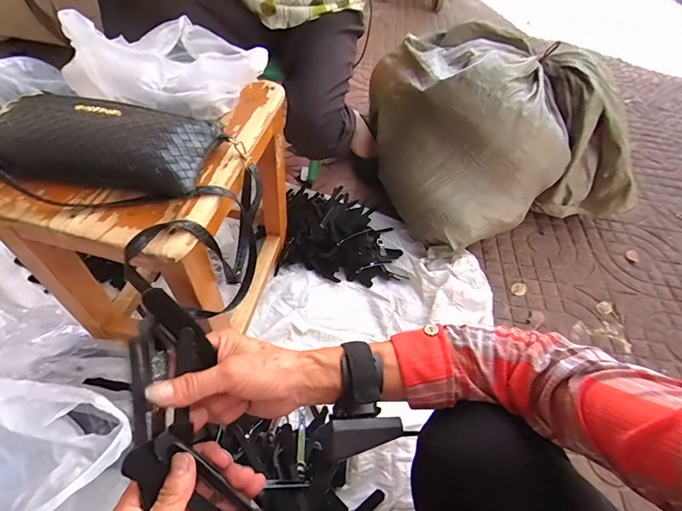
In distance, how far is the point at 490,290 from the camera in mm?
812

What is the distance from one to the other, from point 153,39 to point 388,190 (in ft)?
1.839

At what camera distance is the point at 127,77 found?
0.411 m

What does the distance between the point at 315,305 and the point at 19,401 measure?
448 millimetres

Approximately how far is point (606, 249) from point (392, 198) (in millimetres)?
623

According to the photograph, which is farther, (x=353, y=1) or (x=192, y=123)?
(x=353, y=1)

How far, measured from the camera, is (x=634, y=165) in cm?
133.8

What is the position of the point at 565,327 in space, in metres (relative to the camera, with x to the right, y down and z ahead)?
(0.506, 0.163, 0.816)

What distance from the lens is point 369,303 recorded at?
765 mm

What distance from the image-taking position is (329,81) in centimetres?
73.0

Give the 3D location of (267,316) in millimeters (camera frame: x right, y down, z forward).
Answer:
(-144, 121, 714)

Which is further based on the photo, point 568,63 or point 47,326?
point 568,63

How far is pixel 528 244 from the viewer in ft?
3.118

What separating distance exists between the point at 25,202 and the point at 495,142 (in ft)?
2.529

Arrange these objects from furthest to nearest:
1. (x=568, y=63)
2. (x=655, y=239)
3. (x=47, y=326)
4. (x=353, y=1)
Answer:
1. (x=655, y=239)
2. (x=568, y=63)
3. (x=353, y=1)
4. (x=47, y=326)

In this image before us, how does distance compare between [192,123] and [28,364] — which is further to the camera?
[28,364]

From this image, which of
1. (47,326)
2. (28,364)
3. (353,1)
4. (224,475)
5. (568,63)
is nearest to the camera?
(224,475)

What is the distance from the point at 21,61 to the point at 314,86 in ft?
2.341

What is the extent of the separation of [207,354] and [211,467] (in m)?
0.080

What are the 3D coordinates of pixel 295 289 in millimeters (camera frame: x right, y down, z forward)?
(-92, 69, 741)

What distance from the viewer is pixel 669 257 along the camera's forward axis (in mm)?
1022

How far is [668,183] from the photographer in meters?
1.310

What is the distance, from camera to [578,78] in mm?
874
